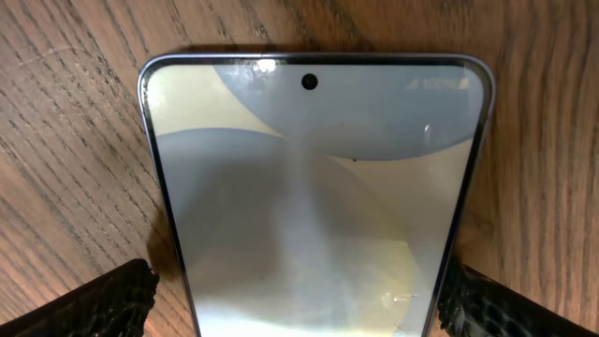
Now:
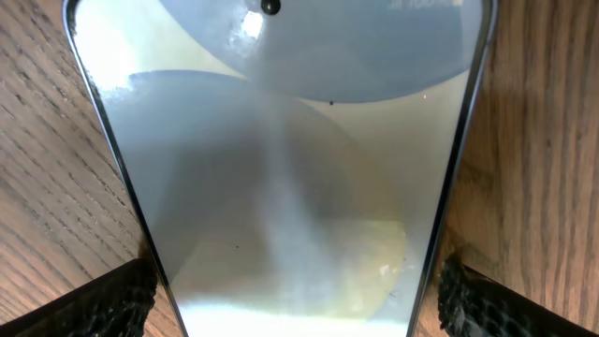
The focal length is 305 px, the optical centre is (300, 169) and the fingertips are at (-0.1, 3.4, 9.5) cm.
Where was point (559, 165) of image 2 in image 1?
[553, 215]
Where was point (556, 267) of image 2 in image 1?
[554, 307]
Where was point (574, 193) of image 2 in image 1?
[568, 240]
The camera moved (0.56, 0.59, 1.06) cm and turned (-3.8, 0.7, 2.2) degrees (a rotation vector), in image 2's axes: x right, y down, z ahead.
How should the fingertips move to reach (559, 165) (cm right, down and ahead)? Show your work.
Match in image 1: (553, 215)
Lens distortion: small
Without the rotation = (553, 215) rotated by (3.8, -0.7, -2.2) degrees = (546, 185)
Shift in y = 185 - 165 = 20 px
Pixels from centre = 185 - 169 = 16 px
Depth = (focal length * move down - pixels from centre * move ahead) / shift = (305 * 0.59 - 16 * 1.06) / 20 = (179.95 - 16.96) / 20 = 162.99 / 20 = 8.1 cm
Right of the camera = (x - centre x) * depth / focal length = (559 - 300) * 8.1 / 305 = 6.9 cm
Down from the camera = (y - centre y) * depth / focal length = (165 - 169) * 8.1 / 305 = -0.1 cm
From the fingertips = (right, down, depth) - fingertips = (6.9, -0.1, 8.1) - (-0.1, 3.4, 9.5) = (7.0, -3.5, -1.4) cm
Between the fingers? no
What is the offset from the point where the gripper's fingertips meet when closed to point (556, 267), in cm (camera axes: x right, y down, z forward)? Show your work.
Match in image 1: (554, 307)
Lens distortion: small
Without the rotation = (554, 307) rotated by (3.8, -0.7, -2.2) degrees = (546, 273)
Shift in x = 546 - 556 = -10 px
Pixels from centre = 546 - 300 = 246 px
Depth = (focal length * move right - pixels from centre * move ahead) / shift = (305 * 0.56 - 246 * 1.06) / (-10) = (170.8 - 260.76) / (-10) = -89.96 / (-10) = 9.0 cm
Right of the camera = (x - centre x) * depth / focal length = (556 - 300) * 9.0 / 305 = 7.6 cm
Down from the camera = (y - centre y) * depth / focal length = (267 - 169) * 9.0 / 305 = 2.9 cm
From the fingertips = (right, down, depth) - fingertips = (7.6, 2.9, 9.0) - (-0.1, 3.4, 9.5) = (7.7, -0.5, -0.5) cm
Between the fingers? no
